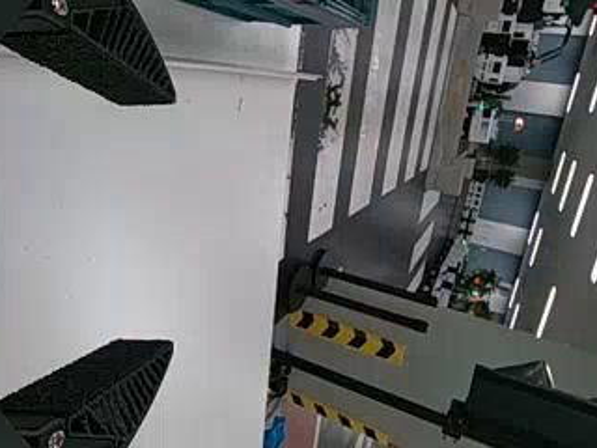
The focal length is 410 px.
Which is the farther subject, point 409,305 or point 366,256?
point 366,256

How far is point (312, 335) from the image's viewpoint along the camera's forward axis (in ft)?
9.089

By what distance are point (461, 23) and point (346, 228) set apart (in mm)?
4270

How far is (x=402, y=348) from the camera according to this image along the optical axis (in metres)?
2.480

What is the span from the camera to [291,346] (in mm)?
2801

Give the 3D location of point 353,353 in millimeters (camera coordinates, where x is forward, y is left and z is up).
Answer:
(2602, -359, -840)

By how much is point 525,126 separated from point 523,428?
14559 millimetres

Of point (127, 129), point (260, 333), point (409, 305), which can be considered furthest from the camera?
point (409, 305)

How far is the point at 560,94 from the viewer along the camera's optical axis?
41.802ft

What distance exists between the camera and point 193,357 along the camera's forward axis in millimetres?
567

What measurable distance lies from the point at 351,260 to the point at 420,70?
2.270 meters

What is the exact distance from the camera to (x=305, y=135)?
7.699 feet

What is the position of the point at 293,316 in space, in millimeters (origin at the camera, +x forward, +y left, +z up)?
(2772, 27, -630)

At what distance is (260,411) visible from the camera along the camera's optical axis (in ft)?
2.659

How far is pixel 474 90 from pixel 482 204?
24.183 ft

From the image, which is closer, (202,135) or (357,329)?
(202,135)

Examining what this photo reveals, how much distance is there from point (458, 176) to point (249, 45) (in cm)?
658.7

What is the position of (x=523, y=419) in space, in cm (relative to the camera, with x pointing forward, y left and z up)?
(151.6, -87.9, -76.5)

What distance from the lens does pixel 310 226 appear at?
274.0 centimetres

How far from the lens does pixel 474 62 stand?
6.819 metres

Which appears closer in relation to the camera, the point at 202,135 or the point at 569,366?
the point at 202,135

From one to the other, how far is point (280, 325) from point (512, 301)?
12310mm

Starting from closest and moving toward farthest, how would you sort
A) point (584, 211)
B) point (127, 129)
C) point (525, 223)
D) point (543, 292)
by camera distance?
1. point (127, 129)
2. point (584, 211)
3. point (543, 292)
4. point (525, 223)
